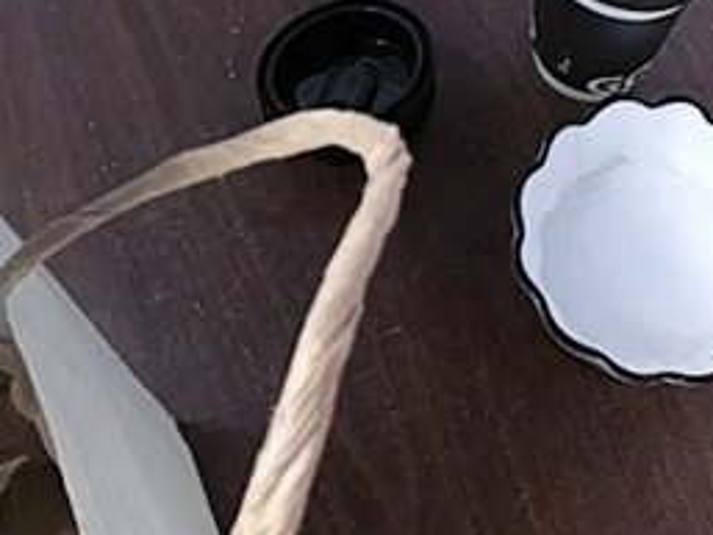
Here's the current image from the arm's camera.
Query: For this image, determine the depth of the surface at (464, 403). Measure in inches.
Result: approx. 17.1 in
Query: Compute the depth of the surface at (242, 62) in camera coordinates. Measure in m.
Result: approx. 0.498 m
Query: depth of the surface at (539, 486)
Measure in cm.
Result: approx. 42.0 cm
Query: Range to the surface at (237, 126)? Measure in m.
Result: approx. 0.484 m
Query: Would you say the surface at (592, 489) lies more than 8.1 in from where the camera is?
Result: yes
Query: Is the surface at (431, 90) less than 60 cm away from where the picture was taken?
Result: yes
